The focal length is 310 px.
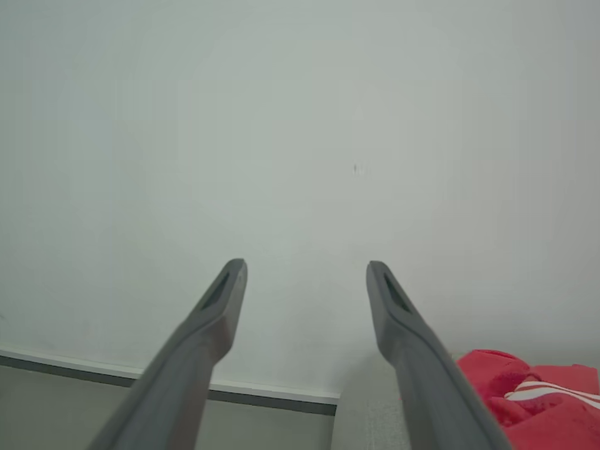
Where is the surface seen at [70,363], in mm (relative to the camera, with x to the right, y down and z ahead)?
(-604, 362, 768)

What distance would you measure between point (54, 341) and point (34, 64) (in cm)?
64.6

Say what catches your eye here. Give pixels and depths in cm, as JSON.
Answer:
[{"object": "red jersey", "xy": [537, 400], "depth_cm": 24.2}]

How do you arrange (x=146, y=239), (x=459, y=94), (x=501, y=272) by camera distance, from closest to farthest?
(x=459, y=94), (x=501, y=272), (x=146, y=239)

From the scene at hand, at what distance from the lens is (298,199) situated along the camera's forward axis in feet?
1.75

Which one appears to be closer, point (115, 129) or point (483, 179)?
point (483, 179)

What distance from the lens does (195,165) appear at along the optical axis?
545mm

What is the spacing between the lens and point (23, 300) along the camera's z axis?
728 millimetres

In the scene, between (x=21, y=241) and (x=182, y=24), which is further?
(x=21, y=241)

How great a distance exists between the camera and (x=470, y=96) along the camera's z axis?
43.9 cm

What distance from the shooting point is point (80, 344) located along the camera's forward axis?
75.1 cm

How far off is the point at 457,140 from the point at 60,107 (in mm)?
671

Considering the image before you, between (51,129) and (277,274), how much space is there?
49.0 centimetres

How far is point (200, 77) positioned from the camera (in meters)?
0.50

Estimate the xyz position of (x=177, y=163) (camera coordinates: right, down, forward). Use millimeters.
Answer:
(-215, -107, 549)

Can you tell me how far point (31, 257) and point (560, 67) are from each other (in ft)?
3.41

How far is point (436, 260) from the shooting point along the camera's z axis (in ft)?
1.74

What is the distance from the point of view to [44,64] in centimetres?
52.9
